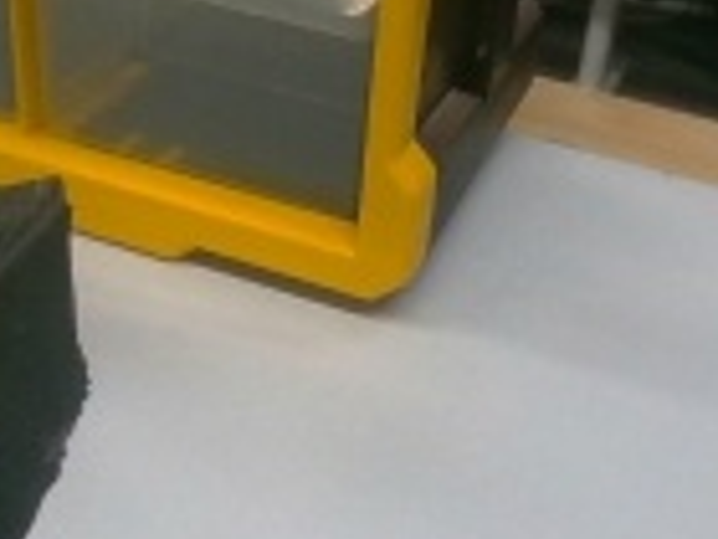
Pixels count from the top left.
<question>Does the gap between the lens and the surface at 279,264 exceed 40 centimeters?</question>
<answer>no</answer>
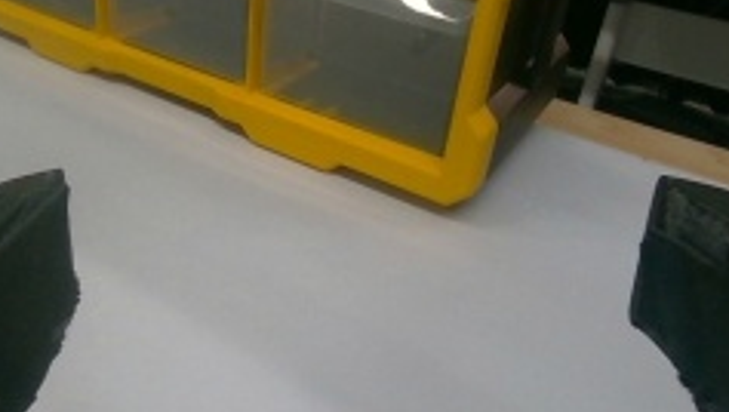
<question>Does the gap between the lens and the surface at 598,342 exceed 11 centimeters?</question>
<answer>yes</answer>
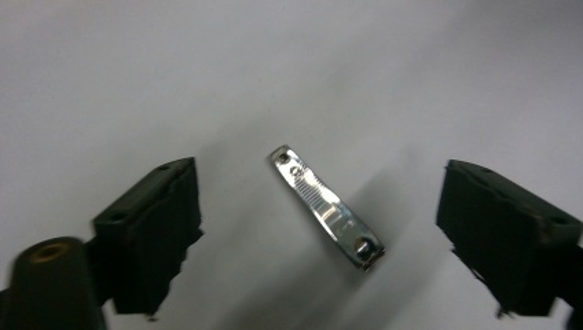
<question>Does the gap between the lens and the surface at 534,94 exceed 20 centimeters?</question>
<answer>no</answer>
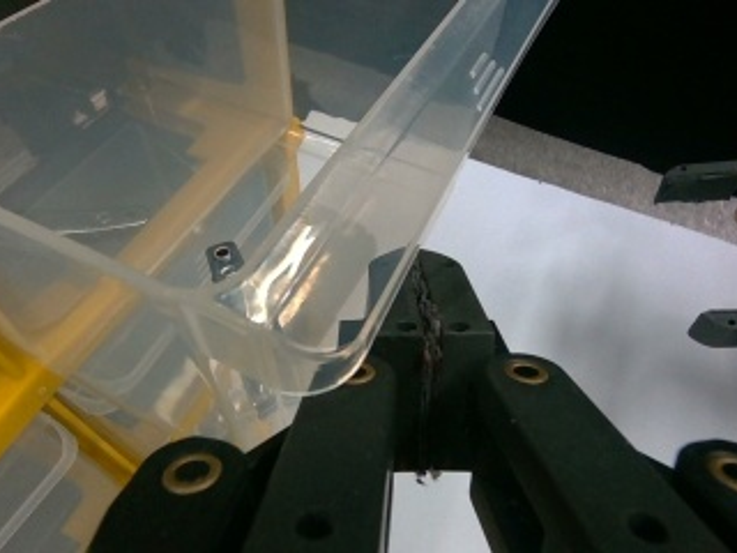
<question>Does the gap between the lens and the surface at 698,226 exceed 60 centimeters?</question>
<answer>yes</answer>
